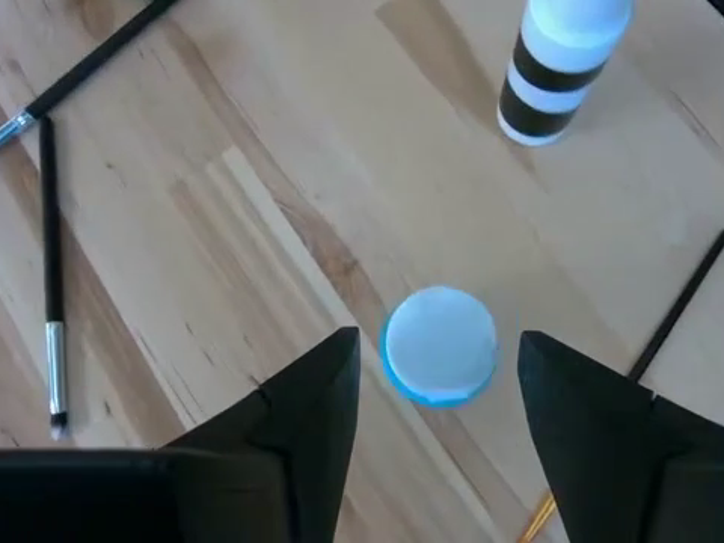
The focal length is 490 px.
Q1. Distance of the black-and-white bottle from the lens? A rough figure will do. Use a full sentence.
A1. Along the camera's viewing axis, the black-and-white bottle is 0.15 m out.

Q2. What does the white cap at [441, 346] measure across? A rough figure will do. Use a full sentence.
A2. The width of the white cap at [441, 346] is 0.03 m.

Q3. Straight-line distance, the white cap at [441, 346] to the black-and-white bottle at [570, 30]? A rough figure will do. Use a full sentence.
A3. The segment joining the white cap at [441, 346] and the black-and-white bottle at [570, 30] has a length of 0.11 m.

